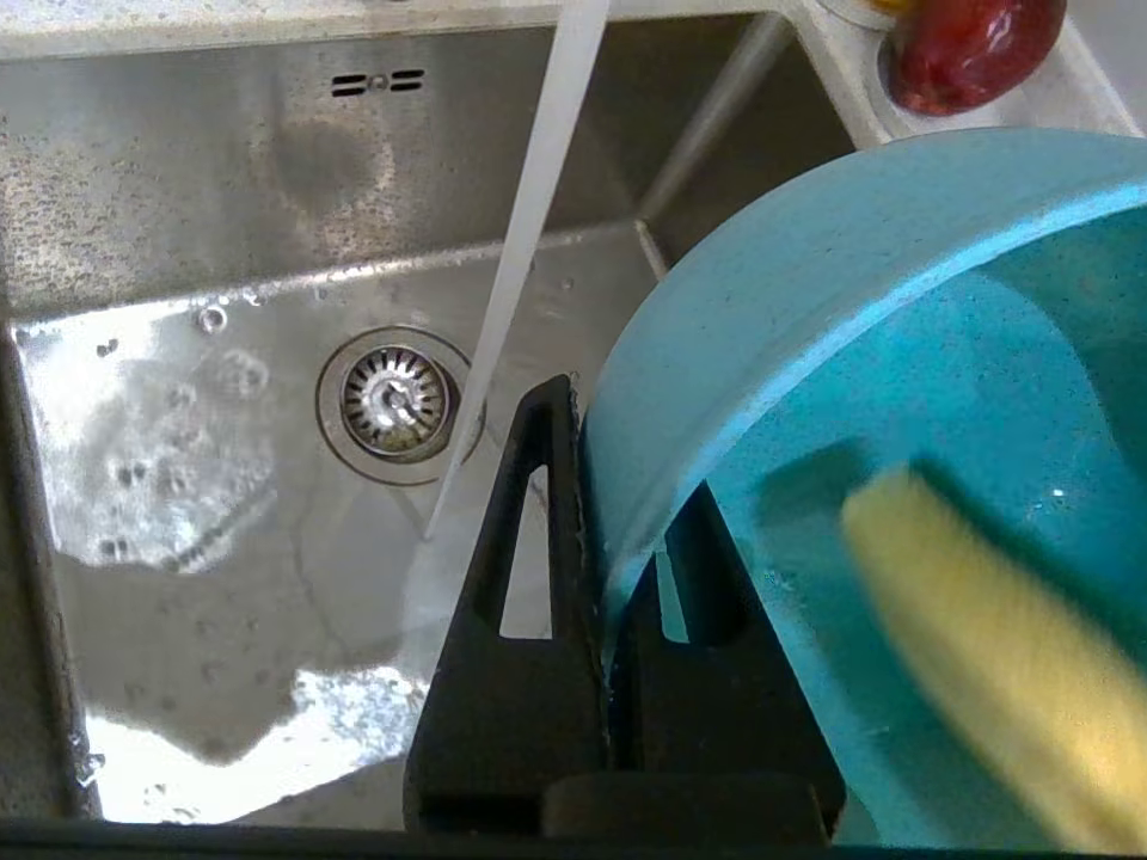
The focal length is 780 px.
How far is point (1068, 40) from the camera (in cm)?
39.6
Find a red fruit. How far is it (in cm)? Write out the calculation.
Position in the image: (971, 47)
Edges: (890, 58), (1046, 58)
Apparent size = 1046 − 890 = 156 px
Physical size ≈ 7.3 cm
Distance from the camera = focal length × physical size ÷ apparent size = 780 × 7.3 ÷ 156 = 36.5 cm
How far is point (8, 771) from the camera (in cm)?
34.7
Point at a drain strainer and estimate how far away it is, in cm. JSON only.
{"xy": [393, 399], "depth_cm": 53.1}
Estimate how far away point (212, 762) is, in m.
0.438
